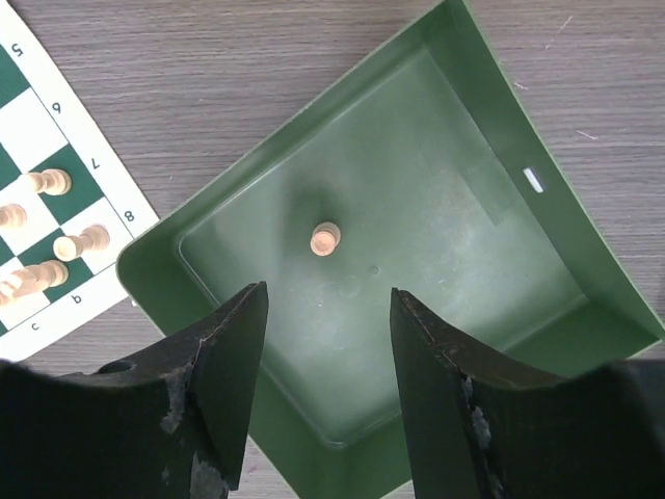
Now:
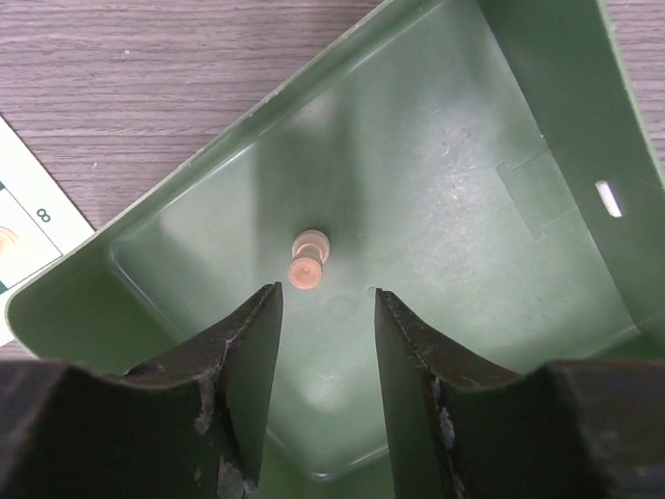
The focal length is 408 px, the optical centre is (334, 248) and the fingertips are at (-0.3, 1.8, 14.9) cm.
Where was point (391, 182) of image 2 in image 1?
[385, 185]
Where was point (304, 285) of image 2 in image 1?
[323, 252]
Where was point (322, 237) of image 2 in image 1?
[335, 226]
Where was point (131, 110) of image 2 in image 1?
[200, 138]
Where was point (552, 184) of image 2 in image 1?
[502, 182]
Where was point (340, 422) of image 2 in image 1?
[352, 390]
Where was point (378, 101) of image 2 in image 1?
[372, 128]
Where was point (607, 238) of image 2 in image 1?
[545, 218]
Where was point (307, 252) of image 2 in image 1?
[325, 231]
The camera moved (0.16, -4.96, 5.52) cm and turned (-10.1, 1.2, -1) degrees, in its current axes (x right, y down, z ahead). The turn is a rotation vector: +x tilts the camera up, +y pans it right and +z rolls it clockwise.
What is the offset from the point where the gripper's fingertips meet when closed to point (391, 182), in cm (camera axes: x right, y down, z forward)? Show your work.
In image 1: (385, 185)
Lens distortion: small
Without the rotation = (385, 185) rotated by (10.1, -1.2, 1) degrees = (380, 110)
Parallax in y = 110 − 182 = -72 px
Pixels from centre = 110 − 248 = -138 px
Depth = (focal length × move down − pixels from centre × move ahead) ÷ parallax = (408 × (-4.96) − (-138) × 5.52) ÷ (-72) = (-2023.68 − (-761.76)) ÷ (-72) = -1261.92 ÷ (-72) = 17.5 cm
Right of the camera = (x − centre x) × depth ÷ focal length = (391 − 334) × 17.5 ÷ 408 = 2.4 cm
Down from the camera = (y − centre y) × depth ÷ focal length = (182 − 248) × 17.5 ÷ 408 = -2.8 cm
Offset = (right, down, depth) − fingertips = (2.4, -2.8, 17.5) − (-0.3, 1.8, 14.9) = (2.7, -4.6, 2.6) cm
Between the fingers? no
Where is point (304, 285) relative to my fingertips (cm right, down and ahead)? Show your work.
In image 1: (323, 252)
Lens distortion: small
Without the rotation = (323, 252) rotated by (10.1, -1.2, 1) degrees = (315, 179)
Parallax in y = 179 − 285 = -106 px
Pixels from centre = 179 − 248 = -69 px
Depth = (focal length × move down − pixels from centre × move ahead) ÷ parallax = (408 × (-4.96) − (-69) × 5.52) ÷ (-106) = (-2023.68 − (-380.88)) ÷ (-106) = -1642.8 ÷ (-106) = 15.5 cm
Right of the camera = (x − centre x) × depth ÷ focal length = (304 − 334) × 15.5 ÷ 408 = -1.1 cm
Down from the camera = (y − centre y) × depth ÷ focal length = (285 − 248) × 15.5 ÷ 408 = 1.4 cm
Offset = (right, down, depth) − fingertips = (-1.1, 1.4, 15.5) − (-0.3, 1.8, 14.9) = (-0.8, -0.4, 0.6) cm
Between the fingers? maybe
